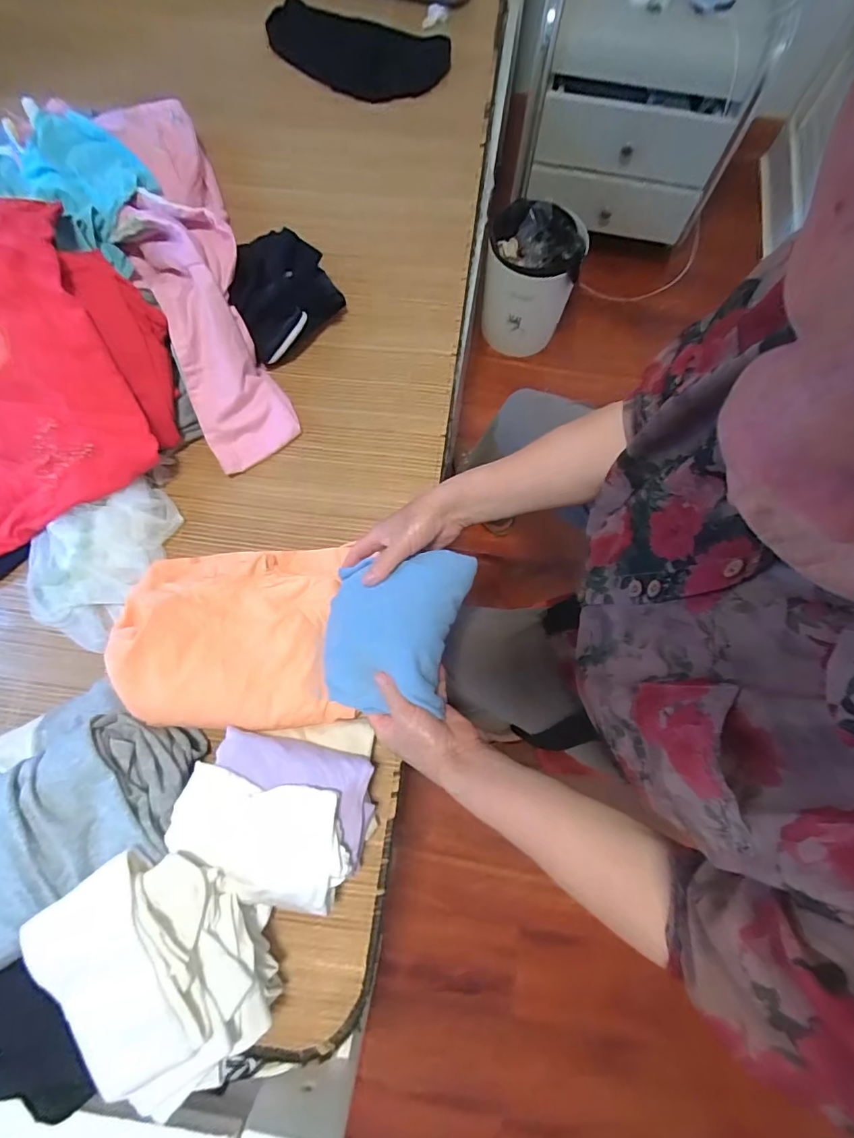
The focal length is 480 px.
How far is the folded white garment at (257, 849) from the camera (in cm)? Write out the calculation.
Opposite edges: (170, 819), (348, 859)
Actual size: about 19.5 cm
Apparent size = sqrt((348 - 170)^2 + (859 - 819)^2) = 182 px
Distance from the camera = focal length * actual size / apparent size = 480 * 19.5 / 182 = 51.4 cm
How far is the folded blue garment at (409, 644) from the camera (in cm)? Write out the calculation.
Opposite edges: (439, 549), (439, 719)
Actual size: about 17.3 cm
Apparent size = 719 - 549 = 170 px
Distance from the camera = focal length * actual size / apparent size = 480 * 17.3 / 170 = 48.8 cm
